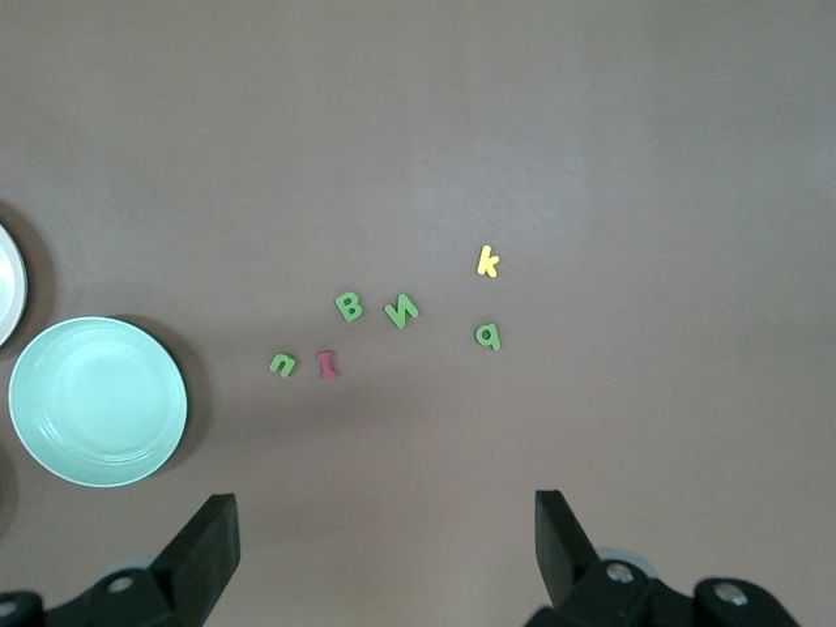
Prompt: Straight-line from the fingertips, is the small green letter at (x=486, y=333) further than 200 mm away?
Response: Yes

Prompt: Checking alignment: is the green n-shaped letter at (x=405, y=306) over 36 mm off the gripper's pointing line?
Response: No

